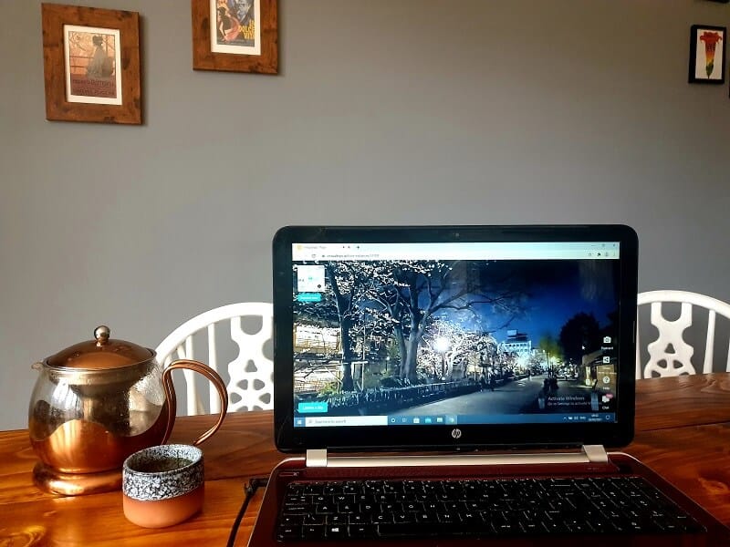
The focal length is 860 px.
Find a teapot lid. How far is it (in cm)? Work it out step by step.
Pixel: (100, 353)
Endpoints: (46, 359), (153, 351)
Size in the image = sqrt((153 - 46)^2 + (359 - 351)^2) = 107 px
Real size ≈ 10.8 cm
Distance from the camera = focal length * real size / size in the image = 860 * 10.8 / 107 = 86.8 cm
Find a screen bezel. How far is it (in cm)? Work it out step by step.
Pixel: (445, 432)
Endpoints: (276, 353), (634, 339)
Size in the image = sqrt((634 - 276)^2 + (353 - 339)^2) = 358 px
Real size ≈ 37.7 cm
Distance from the camera = focal length * real size / size in the image = 860 * 37.7 / 358 = 90.6 cm
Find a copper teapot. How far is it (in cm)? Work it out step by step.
Pixel: (103, 411)
Endpoints: (34, 468), (191, 360)
Size in the image = sqrt((191 - 34)^2 + (468 - 360)^2) = 191 px
Real size ≈ 18.8 cm
Distance from the camera = focal length * real size / size in the image = 860 * 18.8 / 191 = 84.6 cm
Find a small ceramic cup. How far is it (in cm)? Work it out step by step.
Pixel: (162, 485)
Endpoints: (127, 517), (202, 451)
Size in the image = sqrt((202 - 127)^2 + (517 - 451)^2) = 100 px
Real size ≈ 9.1 cm
Distance from the camera = focal length * real size / size in the image = 860 * 9.1 / 100 = 78.3 cm
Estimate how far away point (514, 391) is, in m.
0.90
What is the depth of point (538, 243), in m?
0.91
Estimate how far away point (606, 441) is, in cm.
91.0
